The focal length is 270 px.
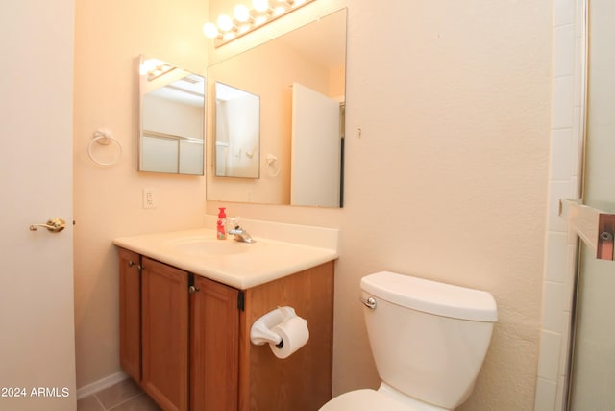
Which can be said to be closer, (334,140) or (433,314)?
(433,314)

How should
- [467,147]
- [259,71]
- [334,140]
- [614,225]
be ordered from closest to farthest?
[614,225] < [467,147] < [334,140] < [259,71]

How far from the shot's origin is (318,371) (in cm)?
117

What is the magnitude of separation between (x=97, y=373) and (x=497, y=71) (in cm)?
225

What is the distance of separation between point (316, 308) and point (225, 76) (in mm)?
1502

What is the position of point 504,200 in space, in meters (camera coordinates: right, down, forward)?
(0.63, -0.02, 0.87)

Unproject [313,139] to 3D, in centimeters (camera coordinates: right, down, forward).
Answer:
(3, -33, 133)

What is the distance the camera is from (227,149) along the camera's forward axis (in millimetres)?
1736

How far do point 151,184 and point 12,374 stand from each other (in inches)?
38.5

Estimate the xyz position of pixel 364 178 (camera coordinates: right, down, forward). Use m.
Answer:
(0.25, -0.12, 1.16)

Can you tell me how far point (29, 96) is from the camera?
104 cm

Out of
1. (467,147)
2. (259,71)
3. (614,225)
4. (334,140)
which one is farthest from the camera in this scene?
(259,71)

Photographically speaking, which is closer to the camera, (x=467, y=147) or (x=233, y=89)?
(x=467, y=147)

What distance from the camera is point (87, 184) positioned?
1.35m

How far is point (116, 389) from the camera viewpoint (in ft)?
4.74

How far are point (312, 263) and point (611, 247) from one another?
837 millimetres

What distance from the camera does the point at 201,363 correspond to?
100 centimetres

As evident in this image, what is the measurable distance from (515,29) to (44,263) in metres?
1.92

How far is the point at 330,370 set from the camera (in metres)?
1.24

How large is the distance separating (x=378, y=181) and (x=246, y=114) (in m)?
0.96

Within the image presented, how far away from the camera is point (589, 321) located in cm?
72

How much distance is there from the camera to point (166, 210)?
1.66m
